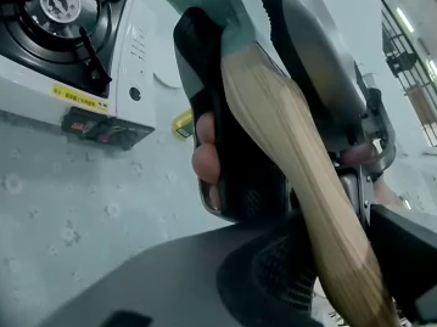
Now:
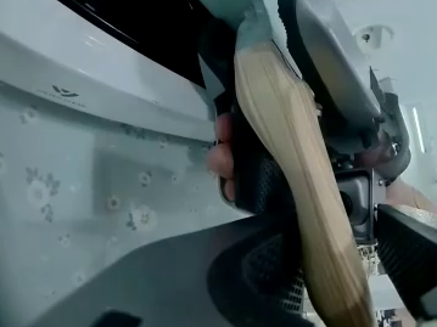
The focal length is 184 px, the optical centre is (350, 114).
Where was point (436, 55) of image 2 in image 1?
[368, 33]
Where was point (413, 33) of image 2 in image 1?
[341, 17]
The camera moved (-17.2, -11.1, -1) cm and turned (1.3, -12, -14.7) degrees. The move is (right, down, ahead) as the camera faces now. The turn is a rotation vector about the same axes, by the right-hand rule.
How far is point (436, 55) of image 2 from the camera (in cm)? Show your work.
Match in image 1: (368, 33)
Lens distortion: too large to triangulate
Estimated depth ≈ 252.3 cm
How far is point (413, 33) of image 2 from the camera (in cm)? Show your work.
Match in image 1: (341, 17)
Lens distortion: too large to triangulate
Estimated depth ≈ 255.0 cm
